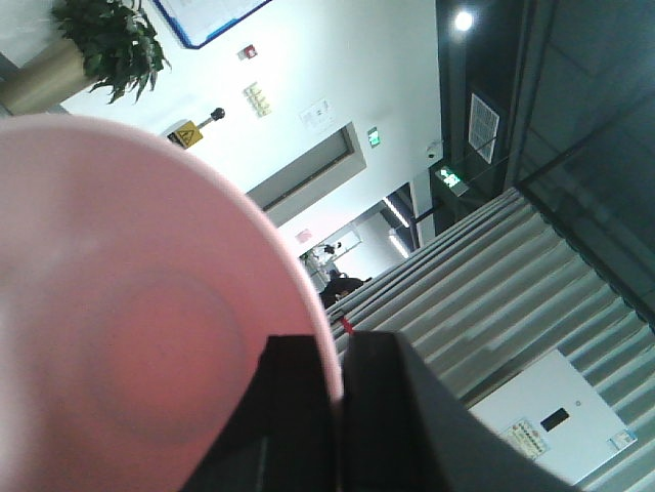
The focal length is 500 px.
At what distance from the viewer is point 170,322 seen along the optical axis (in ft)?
0.563

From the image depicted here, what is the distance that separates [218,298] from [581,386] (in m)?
2.103

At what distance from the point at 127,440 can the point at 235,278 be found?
68 millimetres

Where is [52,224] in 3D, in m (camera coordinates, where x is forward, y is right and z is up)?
(0.151, -0.083, 0.003)

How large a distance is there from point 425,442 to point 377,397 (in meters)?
0.020

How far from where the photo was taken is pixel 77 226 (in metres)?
0.153

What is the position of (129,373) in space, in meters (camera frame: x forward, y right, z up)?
(0.174, -0.070, -0.048)

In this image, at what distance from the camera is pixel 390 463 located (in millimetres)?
91

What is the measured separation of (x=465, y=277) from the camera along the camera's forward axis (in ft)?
7.569

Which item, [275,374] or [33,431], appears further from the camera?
[33,431]

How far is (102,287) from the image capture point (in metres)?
0.167

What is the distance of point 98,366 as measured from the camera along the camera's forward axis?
0.561 feet

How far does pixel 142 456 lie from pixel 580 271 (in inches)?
91.80

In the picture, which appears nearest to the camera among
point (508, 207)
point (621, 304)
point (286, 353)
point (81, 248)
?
point (286, 353)

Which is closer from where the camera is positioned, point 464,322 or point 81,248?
point 81,248

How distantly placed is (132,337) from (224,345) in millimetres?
31

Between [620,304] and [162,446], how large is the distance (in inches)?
90.59

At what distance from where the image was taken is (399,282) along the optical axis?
2377 millimetres

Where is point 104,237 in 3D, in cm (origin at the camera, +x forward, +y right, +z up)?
(15.8, -7.1, -0.1)

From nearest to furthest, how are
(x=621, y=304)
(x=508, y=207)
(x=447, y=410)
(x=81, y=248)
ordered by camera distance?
1. (x=447, y=410)
2. (x=81, y=248)
3. (x=621, y=304)
4. (x=508, y=207)

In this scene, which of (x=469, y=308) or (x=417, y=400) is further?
(x=469, y=308)

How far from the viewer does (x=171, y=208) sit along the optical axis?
14.9cm

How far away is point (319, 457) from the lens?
89 millimetres
